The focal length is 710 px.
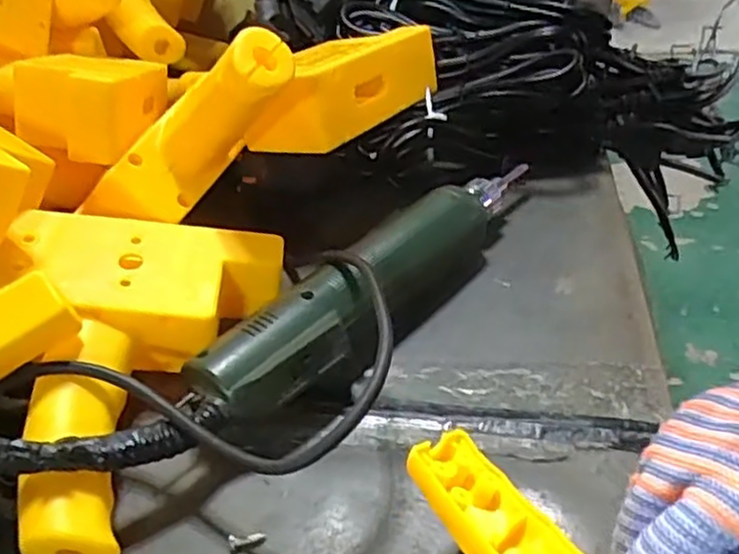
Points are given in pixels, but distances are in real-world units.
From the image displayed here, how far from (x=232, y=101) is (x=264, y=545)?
0.610ft

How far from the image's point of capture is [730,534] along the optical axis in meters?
0.137

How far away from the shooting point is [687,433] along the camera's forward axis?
0.540 ft

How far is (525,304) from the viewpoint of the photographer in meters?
0.364

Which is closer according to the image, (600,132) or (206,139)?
(206,139)

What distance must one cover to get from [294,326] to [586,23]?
33.3 centimetres

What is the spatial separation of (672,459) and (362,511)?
138 mm

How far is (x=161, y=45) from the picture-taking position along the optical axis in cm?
47.3

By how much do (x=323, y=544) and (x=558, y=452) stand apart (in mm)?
102

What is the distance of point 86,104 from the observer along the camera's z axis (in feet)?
1.117

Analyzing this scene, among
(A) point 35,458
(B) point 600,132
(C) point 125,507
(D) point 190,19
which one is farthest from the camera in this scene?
(D) point 190,19

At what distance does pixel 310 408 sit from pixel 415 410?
4.7 centimetres

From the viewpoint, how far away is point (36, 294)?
272mm

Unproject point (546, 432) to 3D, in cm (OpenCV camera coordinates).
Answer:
(7.4, 6.5, 29.6)

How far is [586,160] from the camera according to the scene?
1.535 feet

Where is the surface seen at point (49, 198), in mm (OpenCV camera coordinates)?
(-185, -46, 408)

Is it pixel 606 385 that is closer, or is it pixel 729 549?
pixel 729 549

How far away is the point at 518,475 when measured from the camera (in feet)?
0.927

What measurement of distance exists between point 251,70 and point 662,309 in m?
1.395

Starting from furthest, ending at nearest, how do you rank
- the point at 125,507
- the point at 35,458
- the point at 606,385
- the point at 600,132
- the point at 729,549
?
the point at 600,132 → the point at 606,385 → the point at 125,507 → the point at 35,458 → the point at 729,549

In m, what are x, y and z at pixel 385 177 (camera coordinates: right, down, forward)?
(0.010, -0.062, 0.438)

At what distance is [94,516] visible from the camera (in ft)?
0.816

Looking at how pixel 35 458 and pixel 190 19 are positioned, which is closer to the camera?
pixel 35 458
